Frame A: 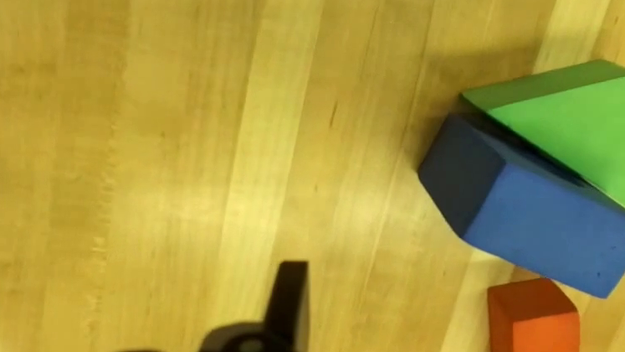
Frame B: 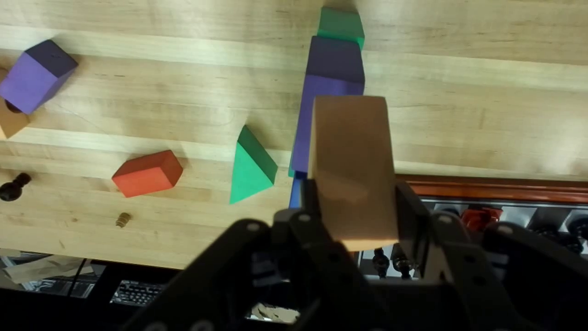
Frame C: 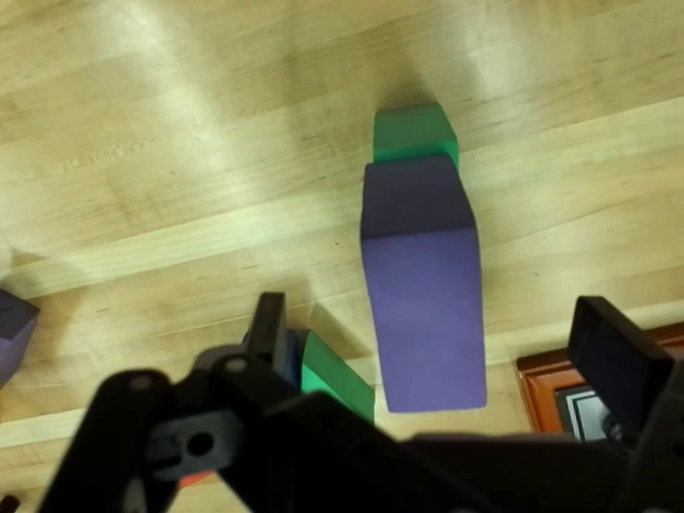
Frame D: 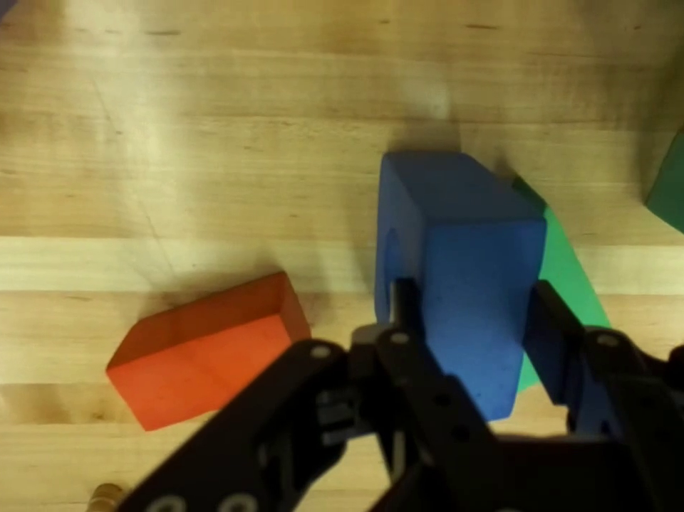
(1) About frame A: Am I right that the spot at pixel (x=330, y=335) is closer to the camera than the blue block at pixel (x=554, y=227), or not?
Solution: no
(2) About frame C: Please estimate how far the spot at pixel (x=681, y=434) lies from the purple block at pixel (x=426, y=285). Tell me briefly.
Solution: approx 9 cm
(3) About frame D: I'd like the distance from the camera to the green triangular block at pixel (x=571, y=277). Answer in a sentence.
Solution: I'd say 20 cm.
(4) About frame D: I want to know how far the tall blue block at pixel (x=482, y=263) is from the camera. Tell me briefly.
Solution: Estimated at 15 cm.
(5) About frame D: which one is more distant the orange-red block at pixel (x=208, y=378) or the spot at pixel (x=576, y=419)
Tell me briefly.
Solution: The orange-red block at pixel (x=208, y=378), I'd say.
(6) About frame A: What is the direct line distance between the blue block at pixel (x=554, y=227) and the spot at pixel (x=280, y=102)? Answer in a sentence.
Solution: They're about 13 cm apart.
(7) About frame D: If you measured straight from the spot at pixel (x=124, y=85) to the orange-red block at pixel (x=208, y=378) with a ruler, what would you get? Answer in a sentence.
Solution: My estimate is 12 cm.
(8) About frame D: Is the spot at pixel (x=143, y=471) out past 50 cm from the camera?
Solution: no
